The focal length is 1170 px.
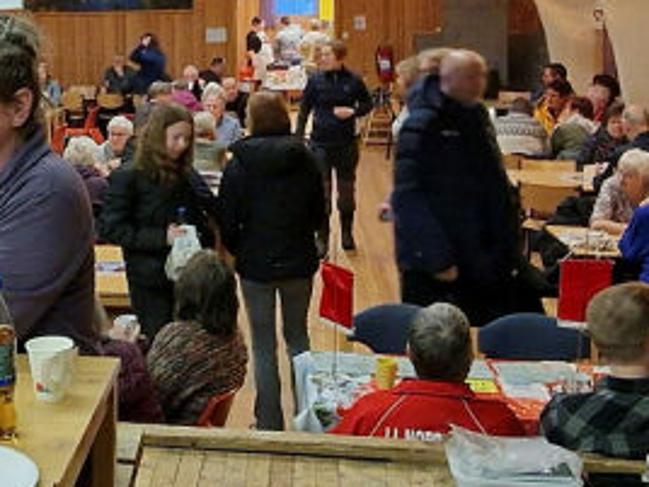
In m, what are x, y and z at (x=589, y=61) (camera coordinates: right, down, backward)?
(2.81, -2.06, -14.17)

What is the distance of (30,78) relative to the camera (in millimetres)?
2079

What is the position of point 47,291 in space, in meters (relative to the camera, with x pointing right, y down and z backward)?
(-0.47, 0.09, -1.97)

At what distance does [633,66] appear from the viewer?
11.4 m

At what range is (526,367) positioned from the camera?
4360mm

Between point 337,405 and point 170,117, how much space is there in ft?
5.43

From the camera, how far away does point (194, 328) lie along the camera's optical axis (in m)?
3.94

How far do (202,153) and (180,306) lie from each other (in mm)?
4163

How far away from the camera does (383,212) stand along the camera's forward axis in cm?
991

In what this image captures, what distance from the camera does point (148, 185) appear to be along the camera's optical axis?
5032 mm

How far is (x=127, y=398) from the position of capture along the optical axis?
2788 millimetres

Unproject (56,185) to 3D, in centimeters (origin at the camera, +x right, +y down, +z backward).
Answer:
(-46, -10, -198)

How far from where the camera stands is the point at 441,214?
17.3 feet

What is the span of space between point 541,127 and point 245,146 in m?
5.89

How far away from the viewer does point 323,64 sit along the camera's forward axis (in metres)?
9.55

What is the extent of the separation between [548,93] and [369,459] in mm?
9383

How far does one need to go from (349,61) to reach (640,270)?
1209cm
